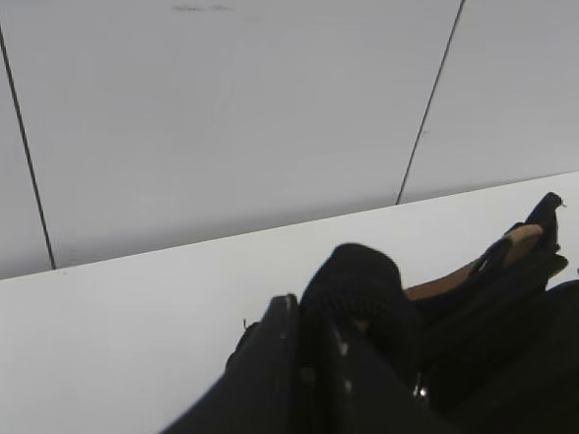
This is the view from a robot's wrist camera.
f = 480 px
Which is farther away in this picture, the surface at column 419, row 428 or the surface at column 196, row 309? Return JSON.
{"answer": "surface at column 196, row 309"}

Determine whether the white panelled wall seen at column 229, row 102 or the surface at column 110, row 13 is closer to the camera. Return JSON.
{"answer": "surface at column 110, row 13"}

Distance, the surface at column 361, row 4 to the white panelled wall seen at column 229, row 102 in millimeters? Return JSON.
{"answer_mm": 143}

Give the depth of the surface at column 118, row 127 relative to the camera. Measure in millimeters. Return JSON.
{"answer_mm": 406}

